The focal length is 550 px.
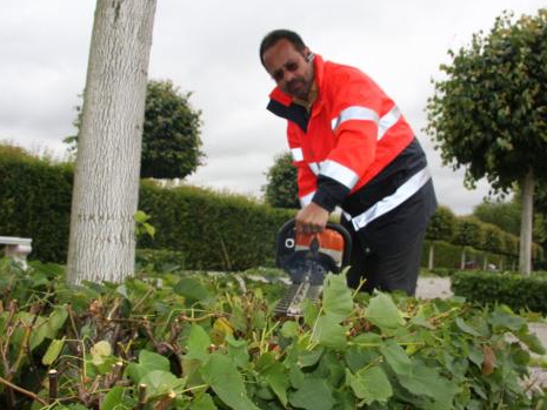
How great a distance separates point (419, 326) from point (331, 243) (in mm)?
1263

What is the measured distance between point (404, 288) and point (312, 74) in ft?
4.00

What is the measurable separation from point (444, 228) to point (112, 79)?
31455mm

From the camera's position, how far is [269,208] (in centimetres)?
1837

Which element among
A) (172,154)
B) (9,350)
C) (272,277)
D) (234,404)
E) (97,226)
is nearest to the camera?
(234,404)

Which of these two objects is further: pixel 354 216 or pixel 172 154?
pixel 172 154

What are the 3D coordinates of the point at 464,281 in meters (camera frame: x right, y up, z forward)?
(3.45, -1.39, 9.85)

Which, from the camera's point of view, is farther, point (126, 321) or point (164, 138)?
point (164, 138)

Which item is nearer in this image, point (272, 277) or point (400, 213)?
point (272, 277)

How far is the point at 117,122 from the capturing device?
2.62 meters

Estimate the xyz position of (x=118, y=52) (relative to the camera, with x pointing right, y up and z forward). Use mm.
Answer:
(-718, 709, 2615)

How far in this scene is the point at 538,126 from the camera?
360 inches

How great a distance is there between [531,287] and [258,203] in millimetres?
10576

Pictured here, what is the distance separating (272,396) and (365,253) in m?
2.36

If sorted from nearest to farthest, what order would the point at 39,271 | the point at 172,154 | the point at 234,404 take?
the point at 234,404, the point at 39,271, the point at 172,154

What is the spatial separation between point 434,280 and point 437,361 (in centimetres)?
2000

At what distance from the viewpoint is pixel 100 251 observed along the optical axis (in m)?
2.56

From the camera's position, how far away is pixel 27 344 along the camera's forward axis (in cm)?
74

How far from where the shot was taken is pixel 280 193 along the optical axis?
29530 mm

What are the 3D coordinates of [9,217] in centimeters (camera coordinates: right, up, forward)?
(-483, -24, 1051)

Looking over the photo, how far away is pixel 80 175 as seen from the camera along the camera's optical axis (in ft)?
8.70

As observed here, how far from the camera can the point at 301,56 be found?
8.88ft

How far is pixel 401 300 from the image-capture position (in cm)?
150
